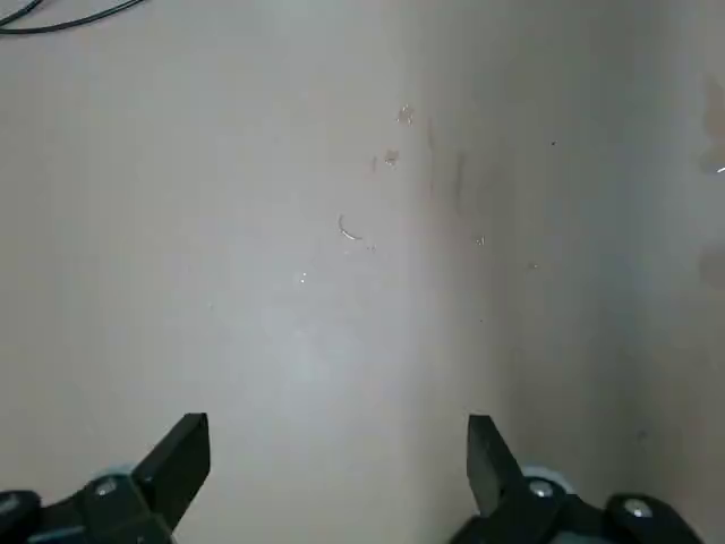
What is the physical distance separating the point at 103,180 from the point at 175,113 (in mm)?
128

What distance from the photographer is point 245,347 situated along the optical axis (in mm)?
587

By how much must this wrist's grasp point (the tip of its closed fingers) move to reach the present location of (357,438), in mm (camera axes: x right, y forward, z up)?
(-1, 444, -168)

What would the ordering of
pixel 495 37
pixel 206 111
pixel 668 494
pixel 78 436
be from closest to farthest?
pixel 495 37, pixel 206 111, pixel 668 494, pixel 78 436

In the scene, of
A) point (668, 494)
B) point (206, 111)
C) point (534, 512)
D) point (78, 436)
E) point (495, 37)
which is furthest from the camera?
point (78, 436)

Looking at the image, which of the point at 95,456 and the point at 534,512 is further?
the point at 95,456

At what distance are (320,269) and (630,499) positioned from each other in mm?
486

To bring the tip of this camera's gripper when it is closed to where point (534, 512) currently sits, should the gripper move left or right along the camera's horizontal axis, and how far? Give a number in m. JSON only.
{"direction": "right", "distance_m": 0.043}

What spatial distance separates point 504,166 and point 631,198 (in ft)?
0.515

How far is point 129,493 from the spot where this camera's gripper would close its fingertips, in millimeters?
74

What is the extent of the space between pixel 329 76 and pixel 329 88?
0.014 m

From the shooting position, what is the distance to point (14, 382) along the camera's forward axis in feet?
2.014

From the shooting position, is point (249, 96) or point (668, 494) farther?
point (668, 494)

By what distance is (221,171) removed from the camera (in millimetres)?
548

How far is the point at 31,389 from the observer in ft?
2.016

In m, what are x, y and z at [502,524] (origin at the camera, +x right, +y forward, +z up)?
(0.025, 0.080, -0.045)

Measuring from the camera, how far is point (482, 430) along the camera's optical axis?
0.420 feet

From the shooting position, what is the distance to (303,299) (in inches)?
22.47

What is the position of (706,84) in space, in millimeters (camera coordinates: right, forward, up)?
(388, 496, 220)

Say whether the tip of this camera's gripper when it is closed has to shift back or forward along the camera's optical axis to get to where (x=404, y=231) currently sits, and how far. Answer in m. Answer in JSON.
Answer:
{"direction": "forward", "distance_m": 0.390}

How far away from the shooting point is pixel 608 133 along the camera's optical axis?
51.1cm

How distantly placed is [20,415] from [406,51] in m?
0.718

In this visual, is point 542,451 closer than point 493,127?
No

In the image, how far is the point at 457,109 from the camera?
0.517 m

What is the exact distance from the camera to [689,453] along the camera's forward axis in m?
0.573

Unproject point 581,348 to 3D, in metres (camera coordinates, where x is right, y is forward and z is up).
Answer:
(0.277, 0.558, -0.090)

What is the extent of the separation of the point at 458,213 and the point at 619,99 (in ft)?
0.734
